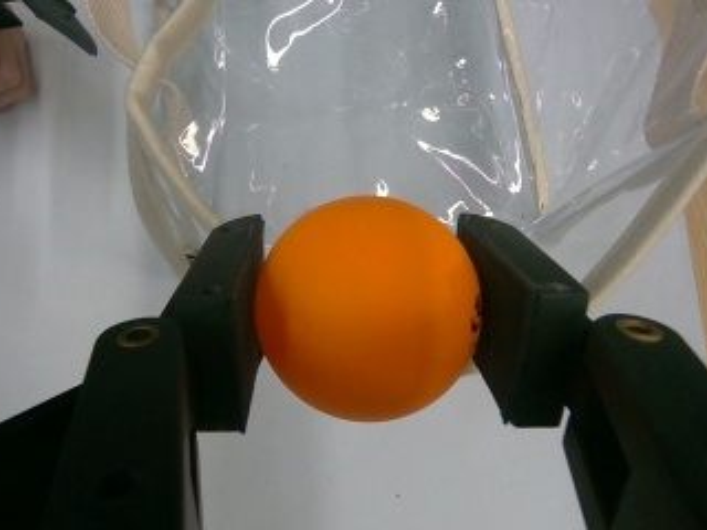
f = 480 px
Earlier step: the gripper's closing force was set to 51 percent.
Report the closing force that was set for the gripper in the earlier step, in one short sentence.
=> The gripper's closing force was set to 51 percent.
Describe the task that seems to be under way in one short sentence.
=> The gripper is holding an orange ball near a clear plastic bag, perhaps to put it inside.
How much distance lies between the spot at pixel x=82, y=168 and the spot at pixel x=286, y=109, point to point? Report lengths in millimetres. Digits only.
=> 149
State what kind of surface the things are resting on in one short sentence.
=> They are resting on a plain, whitish surface.
How far is the orange ball at x=365, y=305 away from the spot at pixel x=491, y=82? Report lengths in millimetres. Digits only.
=> 304
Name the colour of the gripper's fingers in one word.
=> Black
